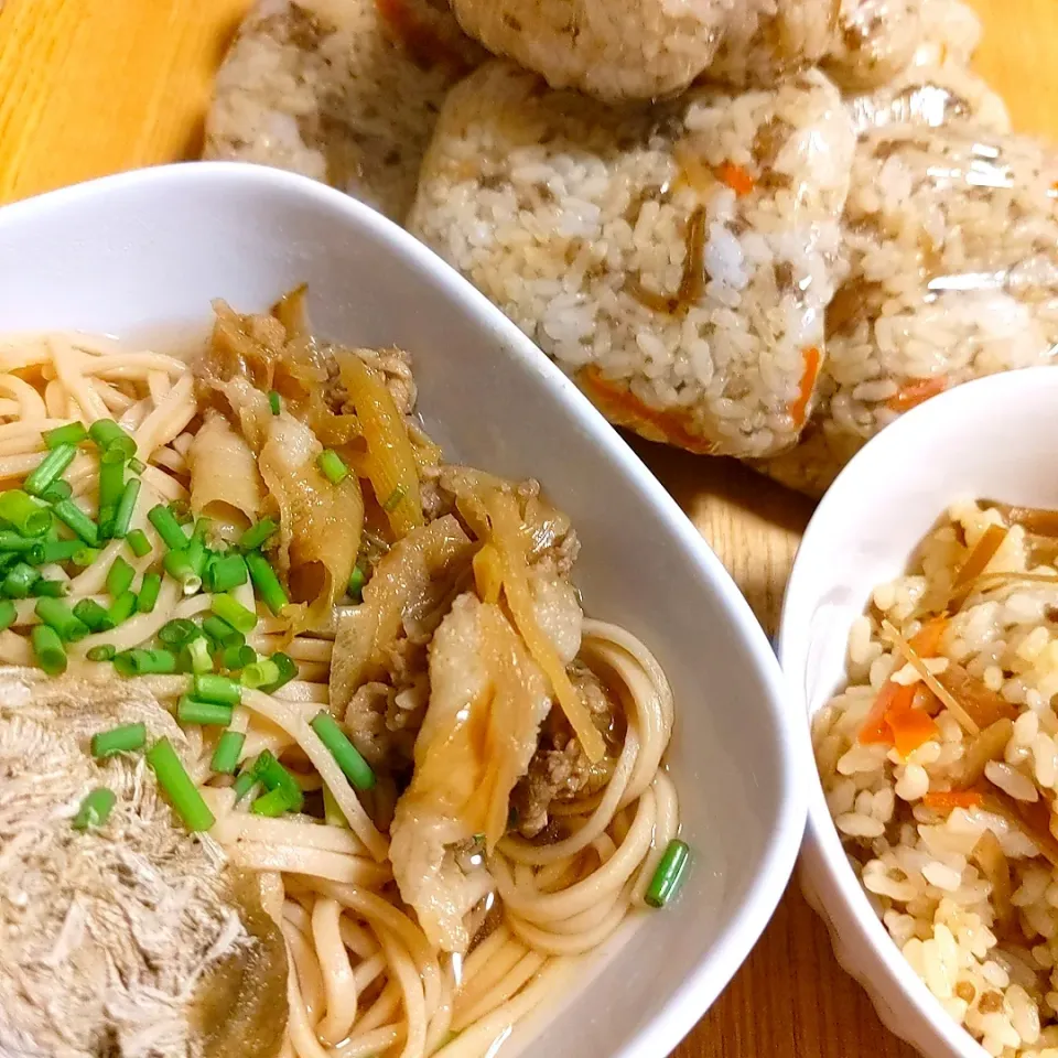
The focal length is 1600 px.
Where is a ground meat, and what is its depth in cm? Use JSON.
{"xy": [564, 759], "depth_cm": 26.2}
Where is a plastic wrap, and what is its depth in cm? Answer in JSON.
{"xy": [654, 245], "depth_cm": 30.8}
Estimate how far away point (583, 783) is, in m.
0.27
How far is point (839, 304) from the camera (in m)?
0.32
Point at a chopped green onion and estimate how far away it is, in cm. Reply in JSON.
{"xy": [179, 786], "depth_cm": 24.5}
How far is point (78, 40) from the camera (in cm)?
37.7
